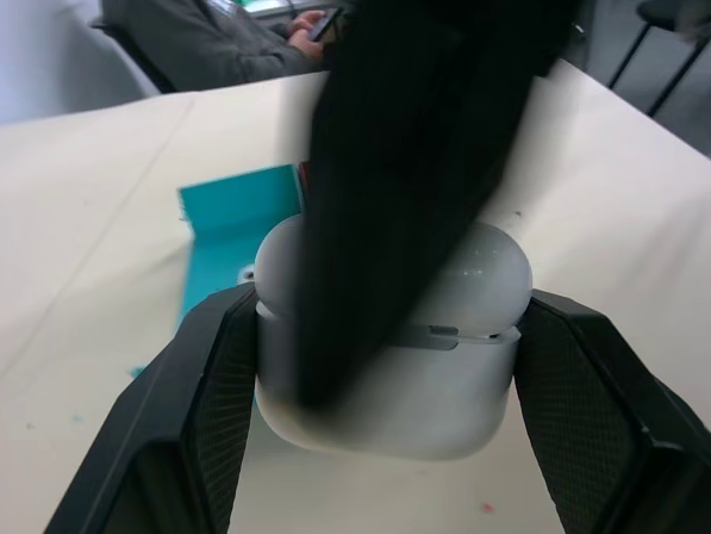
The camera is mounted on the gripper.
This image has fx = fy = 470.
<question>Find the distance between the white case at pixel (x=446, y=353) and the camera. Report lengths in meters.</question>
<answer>~0.08 meters</answer>
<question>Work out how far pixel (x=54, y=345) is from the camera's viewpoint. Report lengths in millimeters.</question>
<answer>~274 millimeters</answer>
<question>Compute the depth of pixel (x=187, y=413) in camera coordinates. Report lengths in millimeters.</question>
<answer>~59 millimeters</answer>
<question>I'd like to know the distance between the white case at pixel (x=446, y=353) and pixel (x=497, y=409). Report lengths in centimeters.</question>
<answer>~2 centimeters</answer>
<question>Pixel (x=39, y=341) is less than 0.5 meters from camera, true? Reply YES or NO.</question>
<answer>YES</answer>
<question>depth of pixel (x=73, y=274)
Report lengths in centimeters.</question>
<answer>~33 centimeters</answer>
